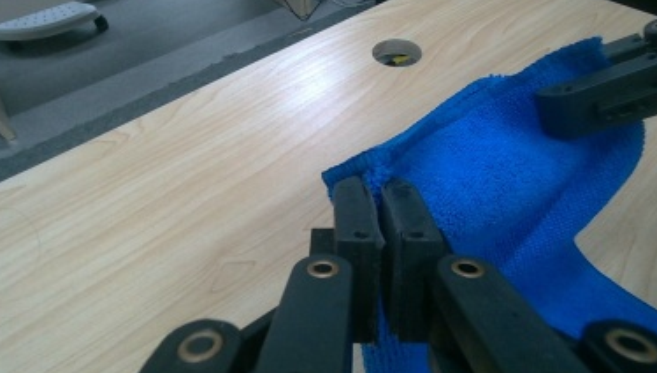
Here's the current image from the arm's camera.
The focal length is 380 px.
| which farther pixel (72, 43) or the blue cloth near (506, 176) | pixel (72, 43) |
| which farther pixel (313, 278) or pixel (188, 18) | pixel (188, 18) |
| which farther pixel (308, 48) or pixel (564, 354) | pixel (308, 48) |
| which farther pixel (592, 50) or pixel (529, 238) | pixel (529, 238) |
